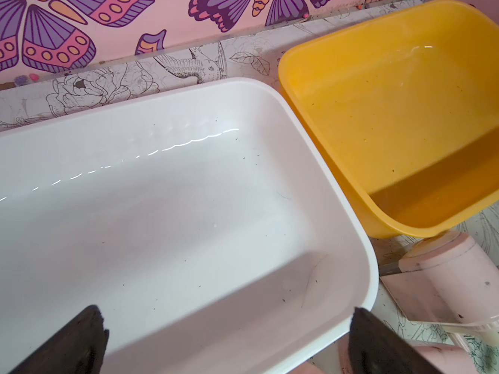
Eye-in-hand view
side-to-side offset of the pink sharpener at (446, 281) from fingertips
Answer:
right by 6.9 inches
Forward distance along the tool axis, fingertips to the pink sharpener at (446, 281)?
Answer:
3.2 inches
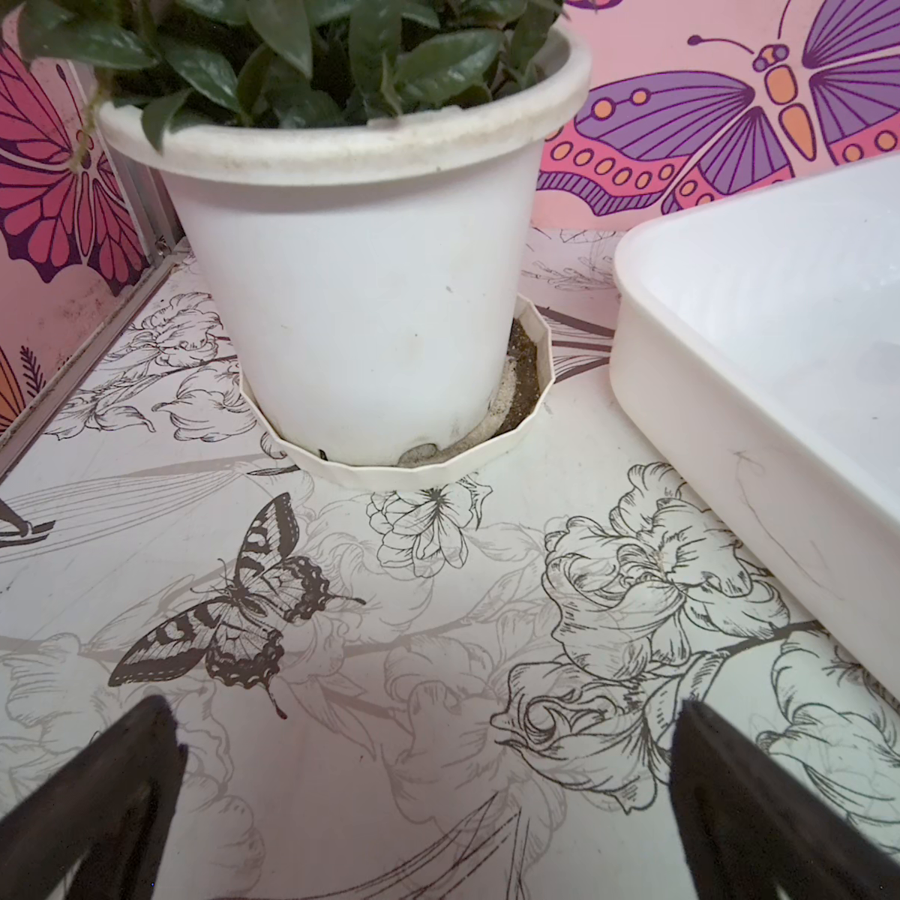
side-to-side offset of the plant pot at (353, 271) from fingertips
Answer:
left by 0.9 inches
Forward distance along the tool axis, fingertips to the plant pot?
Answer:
3.7 inches
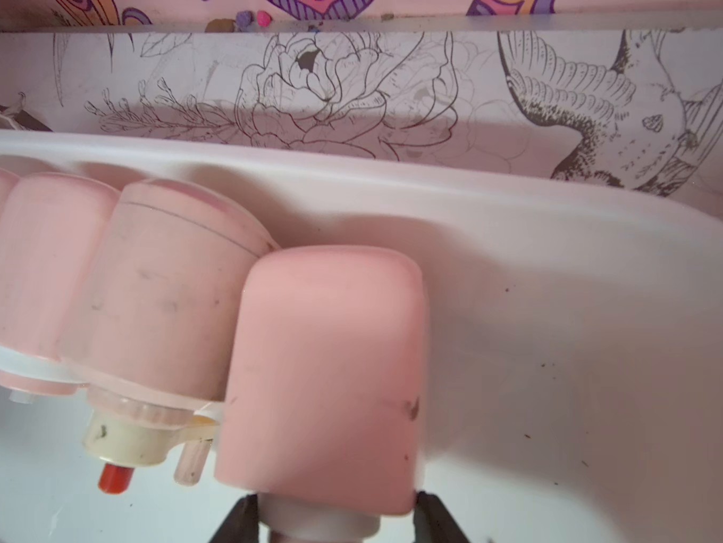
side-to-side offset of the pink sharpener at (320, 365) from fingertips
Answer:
left by 0.2 inches
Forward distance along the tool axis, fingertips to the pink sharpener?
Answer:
0.3 inches
